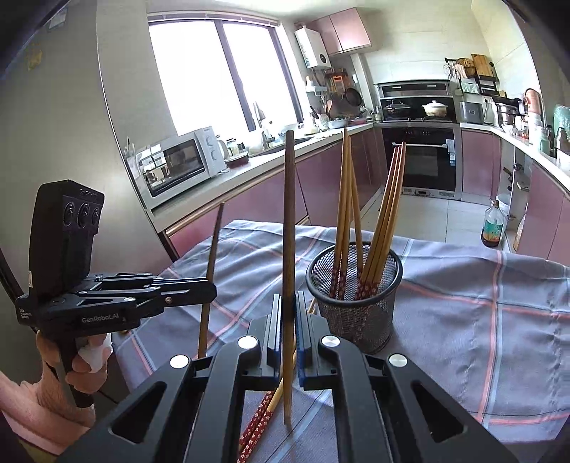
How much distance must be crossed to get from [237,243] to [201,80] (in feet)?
4.879

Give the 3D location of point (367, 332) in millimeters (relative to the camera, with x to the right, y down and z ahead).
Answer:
(75, 80, 183)

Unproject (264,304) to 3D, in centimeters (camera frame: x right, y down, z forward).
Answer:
(-3.2, 8.5, 31.5)

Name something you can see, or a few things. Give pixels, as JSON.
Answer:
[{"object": "mesh cup", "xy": [354, 299]}]

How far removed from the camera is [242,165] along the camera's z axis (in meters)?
1.084

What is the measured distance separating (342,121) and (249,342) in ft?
7.235

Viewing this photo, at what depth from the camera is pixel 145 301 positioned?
123mm

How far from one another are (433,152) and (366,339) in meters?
2.161

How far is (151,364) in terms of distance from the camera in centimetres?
25.6

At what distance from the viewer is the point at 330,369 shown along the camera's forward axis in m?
0.069

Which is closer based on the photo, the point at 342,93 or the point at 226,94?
the point at 226,94

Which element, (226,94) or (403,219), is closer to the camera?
(226,94)

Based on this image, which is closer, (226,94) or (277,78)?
(226,94)

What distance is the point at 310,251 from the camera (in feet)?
1.309

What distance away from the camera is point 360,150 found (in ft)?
5.566

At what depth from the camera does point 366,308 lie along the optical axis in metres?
0.164

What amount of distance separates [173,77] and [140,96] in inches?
14.30

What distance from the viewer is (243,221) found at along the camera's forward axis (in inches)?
23.68
